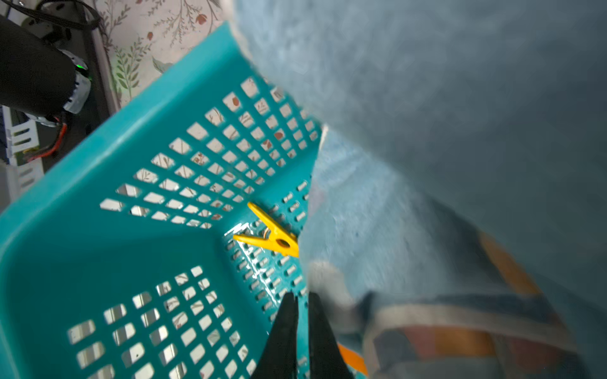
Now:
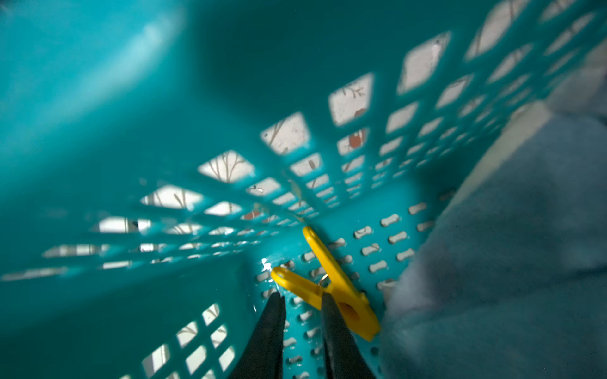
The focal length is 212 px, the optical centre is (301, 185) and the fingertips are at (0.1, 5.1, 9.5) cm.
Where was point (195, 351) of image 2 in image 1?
[188, 289]
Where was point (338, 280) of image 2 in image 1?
[275, 232]
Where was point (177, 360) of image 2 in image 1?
[176, 291]
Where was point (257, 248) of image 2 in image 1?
[222, 224]
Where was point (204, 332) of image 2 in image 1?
[193, 280]
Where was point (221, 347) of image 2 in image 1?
[206, 290]
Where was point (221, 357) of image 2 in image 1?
[206, 296]
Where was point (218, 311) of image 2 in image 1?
[202, 271]
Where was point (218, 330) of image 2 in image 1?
[203, 280]
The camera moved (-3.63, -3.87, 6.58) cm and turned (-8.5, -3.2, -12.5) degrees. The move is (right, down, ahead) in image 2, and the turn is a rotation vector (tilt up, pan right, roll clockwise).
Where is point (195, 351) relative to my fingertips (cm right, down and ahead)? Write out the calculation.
Same point in image 1: (188, 289)
Lens distortion: small
Without the rotation = (188, 289) rotated by (8.5, 3.2, 12.5) degrees = (193, 227)
Shift in y = 227 - 351 = -124 px
Pixels from centre = 227 - 185 = 42 px
Depth = (focal length * move down - pixels from centre * move ahead) / shift = (212 * (-3.87) - 42 * 6.58) / (-124) = (-820.44 - 276.36) / (-124) = -1096.8 / (-124) = 8.8 cm
Right of the camera ≈ -4.4 cm
Down from the camera ≈ 6.4 cm
Offset = (right, down, depth) - fingertips = (-4.4, 6.4, 8.8) - (0.1, 5.1, 9.5) = (-4.5, 1.3, -0.7) cm
If I closed now, would that point be between the fingertips? maybe
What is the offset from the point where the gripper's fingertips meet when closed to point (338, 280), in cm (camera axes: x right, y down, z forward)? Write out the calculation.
Same point in image 1: (275, 232)
Lens distortion: small
Without the rotation = (275, 232) rotated by (8.5, 3.2, 12.5) degrees = (281, 195)
Shift in y = 195 - 280 = -85 px
Pixels from centre = 195 - 185 = 10 px
Depth = (focal length * move down - pixels from centre * move ahead) / shift = (212 * (-3.87) - 10 * 6.58) / (-85) = (-820.44 - 65.8) / (-85) = -886.24 / (-85) = 10.4 cm
Right of the camera ≈ 1.8 cm
Down from the camera ≈ 4.3 cm
Offset = (right, down, depth) - fingertips = (1.8, 4.3, 10.4) - (0.1, 5.1, 9.5) = (1.7, -0.8, 0.9) cm
If I closed now, would that point be between the fingertips? maybe
